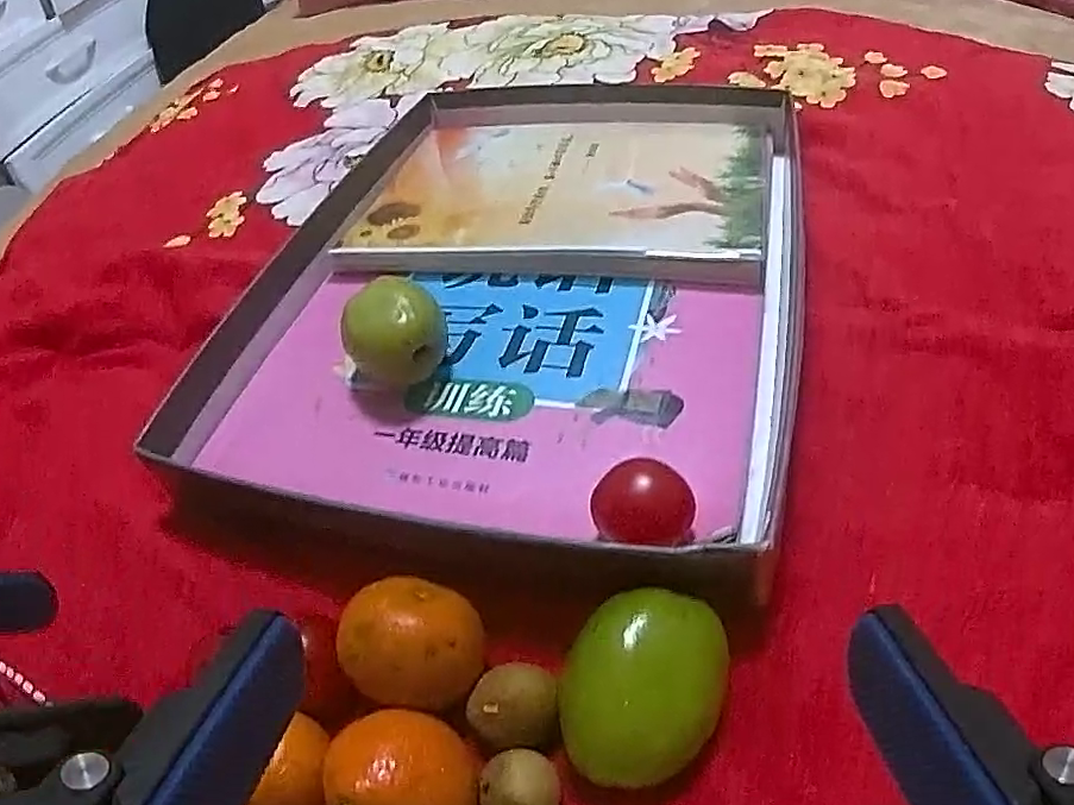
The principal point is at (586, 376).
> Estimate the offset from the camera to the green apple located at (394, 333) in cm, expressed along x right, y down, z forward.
(-6.9, -2.8, 26.1)
